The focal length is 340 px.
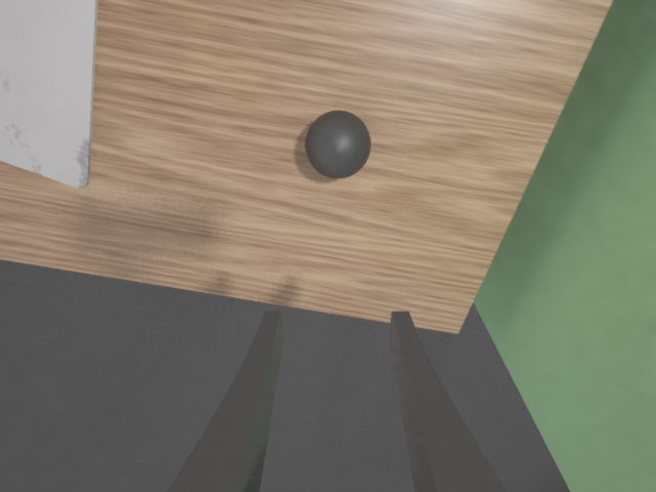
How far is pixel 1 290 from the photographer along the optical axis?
1.472 meters

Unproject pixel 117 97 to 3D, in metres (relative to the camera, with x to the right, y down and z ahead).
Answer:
(-0.146, -0.102, 0.236)

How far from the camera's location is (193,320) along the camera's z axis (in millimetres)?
1493

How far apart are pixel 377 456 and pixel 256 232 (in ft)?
6.685

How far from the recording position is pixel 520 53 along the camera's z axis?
210 millimetres

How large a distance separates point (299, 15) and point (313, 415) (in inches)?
73.14

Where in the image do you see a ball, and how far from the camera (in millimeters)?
[337, 145], 201 millimeters

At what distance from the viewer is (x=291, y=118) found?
236 mm

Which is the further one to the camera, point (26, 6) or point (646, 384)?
point (26, 6)

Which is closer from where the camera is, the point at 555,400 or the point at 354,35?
the point at 354,35

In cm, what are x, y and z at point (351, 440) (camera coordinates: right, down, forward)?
(12.5, 105.1, 184.3)

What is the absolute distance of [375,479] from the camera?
201.1 centimetres

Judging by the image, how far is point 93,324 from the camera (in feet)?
5.044

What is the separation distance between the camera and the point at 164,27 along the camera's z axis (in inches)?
8.42

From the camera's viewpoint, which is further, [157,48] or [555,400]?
[555,400]

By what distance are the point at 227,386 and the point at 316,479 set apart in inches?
35.26

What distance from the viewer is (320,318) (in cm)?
144.8

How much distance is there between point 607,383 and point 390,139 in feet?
0.671
